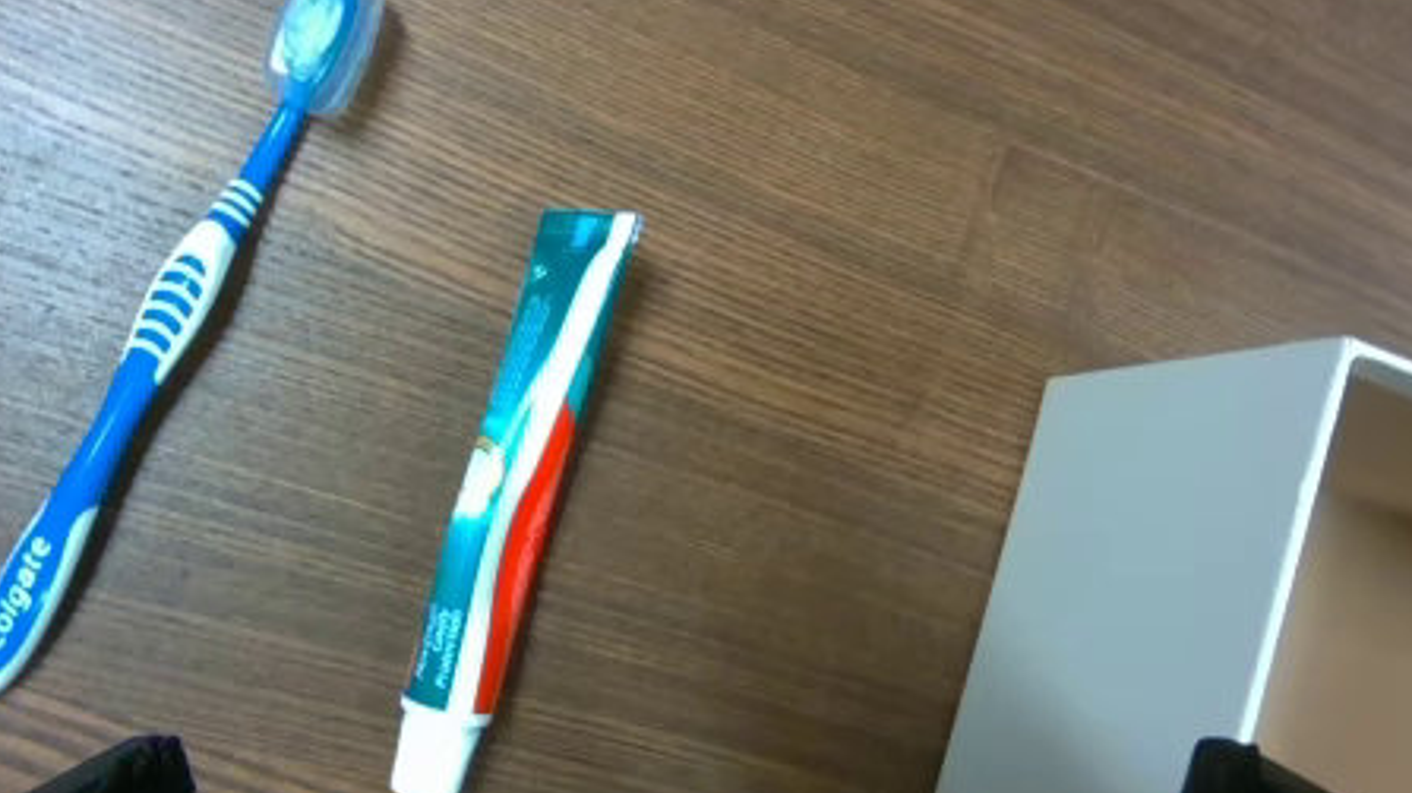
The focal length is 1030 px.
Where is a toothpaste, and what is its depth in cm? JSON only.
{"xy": [503, 516], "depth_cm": 23.4}
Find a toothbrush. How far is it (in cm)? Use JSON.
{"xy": [326, 30], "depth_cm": 22.9}
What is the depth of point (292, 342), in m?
0.246
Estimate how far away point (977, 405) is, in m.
0.284
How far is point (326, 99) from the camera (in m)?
0.237
